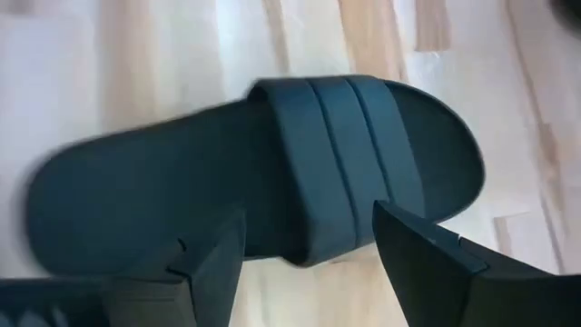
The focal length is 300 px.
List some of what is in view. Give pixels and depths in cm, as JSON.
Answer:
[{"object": "strap", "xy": [339, 149], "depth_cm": 14.2}]

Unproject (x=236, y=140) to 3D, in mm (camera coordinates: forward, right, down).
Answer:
(166, -29, -13)

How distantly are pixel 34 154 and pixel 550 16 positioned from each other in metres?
0.392

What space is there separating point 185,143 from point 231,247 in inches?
3.83

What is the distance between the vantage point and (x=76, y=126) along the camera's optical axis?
186 mm

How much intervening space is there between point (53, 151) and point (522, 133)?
32.5 cm

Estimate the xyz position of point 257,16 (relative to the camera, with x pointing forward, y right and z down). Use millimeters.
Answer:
(213, -23, -105)

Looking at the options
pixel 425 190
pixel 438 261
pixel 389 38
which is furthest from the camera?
pixel 389 38

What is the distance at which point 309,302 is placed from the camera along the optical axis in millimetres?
187

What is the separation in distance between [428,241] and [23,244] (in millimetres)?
215

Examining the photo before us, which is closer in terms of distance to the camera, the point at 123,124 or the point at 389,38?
the point at 123,124

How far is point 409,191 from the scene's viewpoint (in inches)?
6.04

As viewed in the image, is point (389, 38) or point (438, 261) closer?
point (438, 261)

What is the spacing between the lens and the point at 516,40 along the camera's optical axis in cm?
23.5

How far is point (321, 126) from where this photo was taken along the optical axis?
0.141 metres

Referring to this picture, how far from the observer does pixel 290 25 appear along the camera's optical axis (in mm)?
215

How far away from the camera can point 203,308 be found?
0.213 feet

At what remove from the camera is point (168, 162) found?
162 mm
